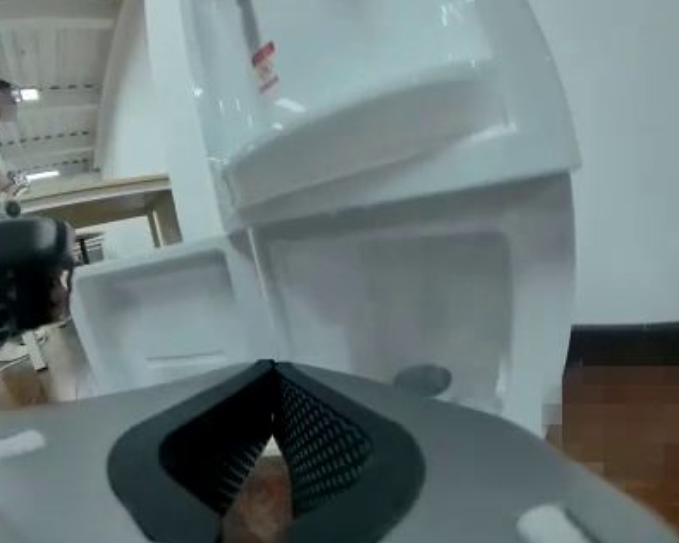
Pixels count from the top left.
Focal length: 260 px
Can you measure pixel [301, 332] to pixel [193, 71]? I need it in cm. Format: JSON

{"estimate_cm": 35.6}

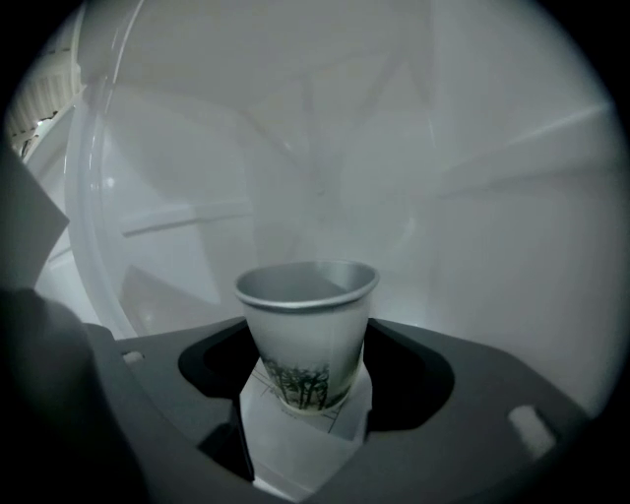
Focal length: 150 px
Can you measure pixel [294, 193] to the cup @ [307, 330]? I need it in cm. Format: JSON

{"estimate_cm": 14.2}

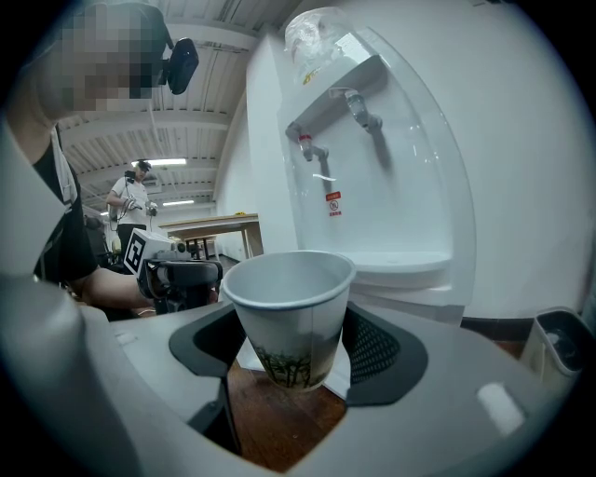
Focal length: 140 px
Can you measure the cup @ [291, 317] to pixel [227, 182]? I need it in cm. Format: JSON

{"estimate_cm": 339.7}

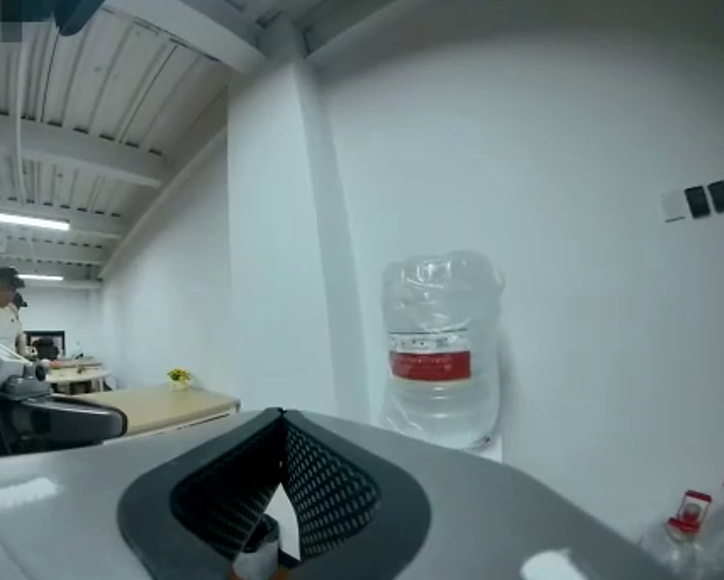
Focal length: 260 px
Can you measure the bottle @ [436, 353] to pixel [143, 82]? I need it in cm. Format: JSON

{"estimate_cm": 240.1}

